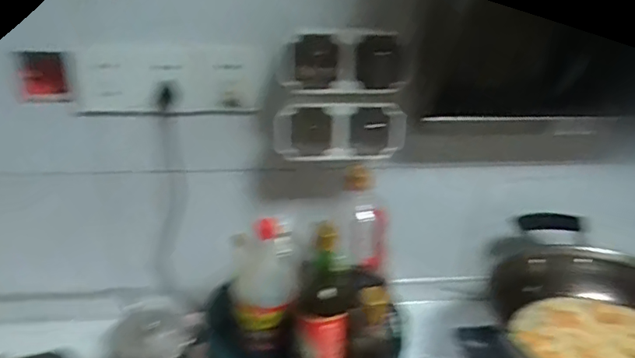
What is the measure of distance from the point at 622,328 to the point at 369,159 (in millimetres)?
430

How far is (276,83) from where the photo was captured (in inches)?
27.29

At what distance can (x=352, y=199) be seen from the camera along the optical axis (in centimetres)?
70.4

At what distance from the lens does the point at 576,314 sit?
77.5 cm

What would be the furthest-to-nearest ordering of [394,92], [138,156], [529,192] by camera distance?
[529,192] > [138,156] > [394,92]

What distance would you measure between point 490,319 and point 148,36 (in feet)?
2.229

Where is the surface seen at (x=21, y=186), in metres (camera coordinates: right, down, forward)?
(-0.453, 0.011, 0.807)

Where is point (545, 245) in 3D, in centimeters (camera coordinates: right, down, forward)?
(37.0, 10.8, 85.3)

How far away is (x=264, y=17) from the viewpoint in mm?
675

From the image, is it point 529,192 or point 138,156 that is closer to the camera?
point 138,156

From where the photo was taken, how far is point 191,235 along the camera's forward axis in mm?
817

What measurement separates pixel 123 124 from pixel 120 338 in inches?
11.92

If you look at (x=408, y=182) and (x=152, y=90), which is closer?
(x=152, y=90)

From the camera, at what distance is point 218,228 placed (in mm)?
810

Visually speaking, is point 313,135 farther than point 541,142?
No

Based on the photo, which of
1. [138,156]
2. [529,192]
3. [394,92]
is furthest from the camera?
[529,192]

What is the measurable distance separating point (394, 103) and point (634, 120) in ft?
1.226

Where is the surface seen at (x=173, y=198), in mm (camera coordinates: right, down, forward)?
(-215, 30, 790)

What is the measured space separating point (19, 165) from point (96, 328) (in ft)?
0.900

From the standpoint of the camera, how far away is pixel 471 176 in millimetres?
933

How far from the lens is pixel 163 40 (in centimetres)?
70.9

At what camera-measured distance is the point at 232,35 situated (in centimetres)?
70.0

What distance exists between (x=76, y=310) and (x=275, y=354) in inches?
13.58
